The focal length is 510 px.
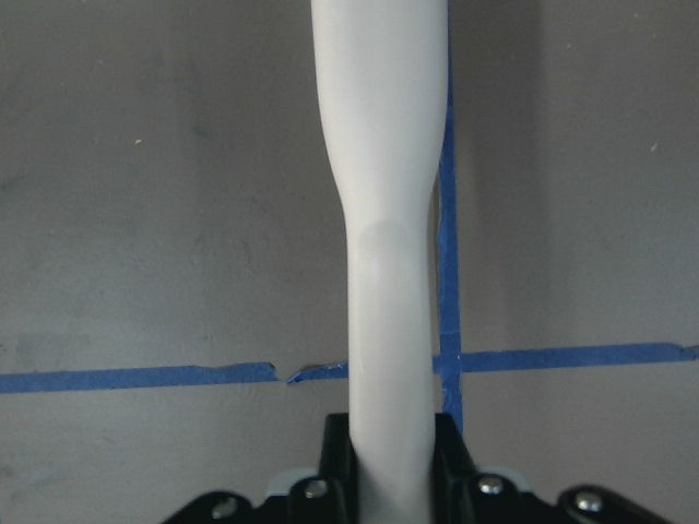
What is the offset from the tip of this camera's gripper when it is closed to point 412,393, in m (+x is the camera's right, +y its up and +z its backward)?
(0.004, 0.022, 0.022)

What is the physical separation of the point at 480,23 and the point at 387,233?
0.405 feet

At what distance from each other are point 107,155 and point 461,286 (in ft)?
0.560

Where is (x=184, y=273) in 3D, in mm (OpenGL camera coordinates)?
(-77, -5, -235)

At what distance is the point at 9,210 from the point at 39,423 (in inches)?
4.13

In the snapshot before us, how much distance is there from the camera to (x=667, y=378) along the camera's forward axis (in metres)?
0.236

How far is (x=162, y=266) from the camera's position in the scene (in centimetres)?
23.5

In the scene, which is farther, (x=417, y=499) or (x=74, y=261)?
(x=74, y=261)

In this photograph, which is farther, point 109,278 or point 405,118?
point 109,278

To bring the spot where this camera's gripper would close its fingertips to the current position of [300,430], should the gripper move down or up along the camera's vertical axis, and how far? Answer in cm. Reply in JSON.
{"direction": "down", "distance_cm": 2.3}

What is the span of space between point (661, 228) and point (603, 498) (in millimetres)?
162

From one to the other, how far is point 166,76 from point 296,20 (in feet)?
0.203

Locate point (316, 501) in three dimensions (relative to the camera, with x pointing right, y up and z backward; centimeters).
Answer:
(-0.7, -5.1, -10.9)

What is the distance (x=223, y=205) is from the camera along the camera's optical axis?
0.754ft

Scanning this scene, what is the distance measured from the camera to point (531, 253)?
0.751 ft

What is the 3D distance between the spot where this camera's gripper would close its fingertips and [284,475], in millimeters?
107

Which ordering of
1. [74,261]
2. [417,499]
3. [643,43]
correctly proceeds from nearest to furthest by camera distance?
[417,499], [643,43], [74,261]

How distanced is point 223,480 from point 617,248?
0.217m

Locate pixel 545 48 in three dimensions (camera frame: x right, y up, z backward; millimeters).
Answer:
(83, 92, -215)

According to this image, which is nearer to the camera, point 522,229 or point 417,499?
point 417,499

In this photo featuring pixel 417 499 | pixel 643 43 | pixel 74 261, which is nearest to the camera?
pixel 417 499

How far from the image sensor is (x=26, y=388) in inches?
9.71

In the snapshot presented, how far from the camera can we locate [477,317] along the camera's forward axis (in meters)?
0.234

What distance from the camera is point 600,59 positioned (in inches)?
8.48

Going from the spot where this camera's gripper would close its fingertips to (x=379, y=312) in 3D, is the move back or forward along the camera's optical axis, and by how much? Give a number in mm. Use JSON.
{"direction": "back", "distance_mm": 19}

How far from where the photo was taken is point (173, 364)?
242 mm

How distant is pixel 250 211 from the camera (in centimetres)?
23.0
